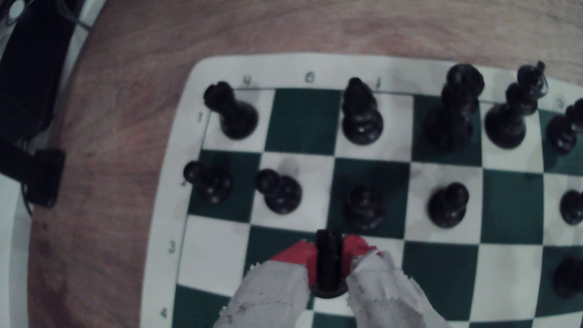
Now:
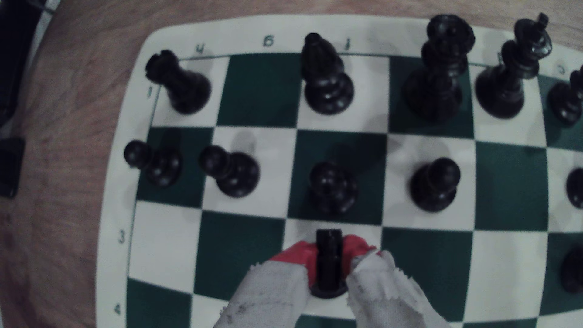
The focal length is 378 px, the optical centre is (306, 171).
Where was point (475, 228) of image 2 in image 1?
[481, 241]
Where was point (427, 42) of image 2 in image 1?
[446, 86]
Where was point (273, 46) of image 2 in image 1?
[314, 82]
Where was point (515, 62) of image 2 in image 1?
[517, 101]
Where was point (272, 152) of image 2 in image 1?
[313, 176]
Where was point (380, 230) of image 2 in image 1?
[402, 244]
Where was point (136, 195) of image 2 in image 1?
[188, 210]
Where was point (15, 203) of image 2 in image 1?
[53, 212]
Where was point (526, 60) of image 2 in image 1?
[526, 100]
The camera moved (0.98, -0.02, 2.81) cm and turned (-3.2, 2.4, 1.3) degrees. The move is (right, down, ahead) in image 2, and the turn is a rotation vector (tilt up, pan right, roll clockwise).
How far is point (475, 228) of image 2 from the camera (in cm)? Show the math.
Same point in image 1: (481, 241)
Lens distortion: too large to triangulate
Depth by eye ≈ 13.2 cm
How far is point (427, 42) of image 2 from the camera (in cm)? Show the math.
Same point in image 1: (446, 86)
Lens distortion: too large to triangulate
Depth by eye ≈ 11.3 cm
